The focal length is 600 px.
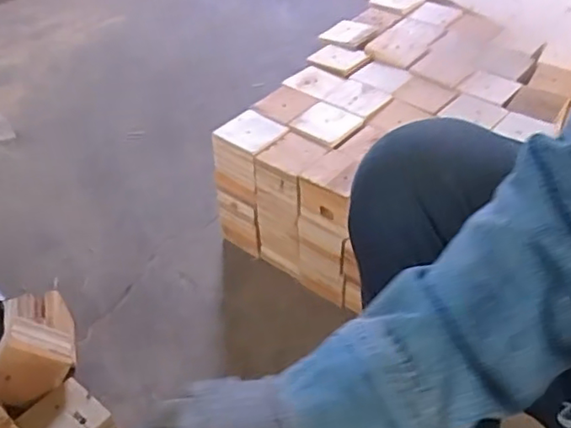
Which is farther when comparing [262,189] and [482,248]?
[262,189]

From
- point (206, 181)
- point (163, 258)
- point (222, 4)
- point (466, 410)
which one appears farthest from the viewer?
point (222, 4)

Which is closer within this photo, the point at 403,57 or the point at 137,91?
the point at 403,57

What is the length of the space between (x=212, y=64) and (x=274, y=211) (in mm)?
757

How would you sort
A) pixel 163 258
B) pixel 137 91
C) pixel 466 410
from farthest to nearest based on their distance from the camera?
pixel 137 91 → pixel 163 258 → pixel 466 410

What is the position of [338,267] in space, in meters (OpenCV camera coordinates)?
(0.085, 0.086, 0.946)

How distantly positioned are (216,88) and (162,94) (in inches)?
5.29

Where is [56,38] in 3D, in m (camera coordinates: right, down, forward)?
(-0.615, -0.466, 1.713)

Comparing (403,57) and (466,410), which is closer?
(466,410)

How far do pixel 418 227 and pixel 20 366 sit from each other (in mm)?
595

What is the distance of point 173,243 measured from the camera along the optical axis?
1146 millimetres

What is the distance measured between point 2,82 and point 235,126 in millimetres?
893

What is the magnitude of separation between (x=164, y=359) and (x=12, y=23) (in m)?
1.24

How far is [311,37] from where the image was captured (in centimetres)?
171.1

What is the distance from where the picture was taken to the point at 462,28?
121.7 cm

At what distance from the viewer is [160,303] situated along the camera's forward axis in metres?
1.03

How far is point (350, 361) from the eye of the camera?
1.157ft

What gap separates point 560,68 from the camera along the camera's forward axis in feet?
3.64

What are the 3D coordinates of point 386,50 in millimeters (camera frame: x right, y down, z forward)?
(192, -304, 1155)

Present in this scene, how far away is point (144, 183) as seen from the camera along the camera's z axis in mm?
1295

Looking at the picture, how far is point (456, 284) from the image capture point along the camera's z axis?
359 millimetres

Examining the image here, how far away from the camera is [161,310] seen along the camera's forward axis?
3.340ft

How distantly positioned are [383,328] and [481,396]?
0.07 meters
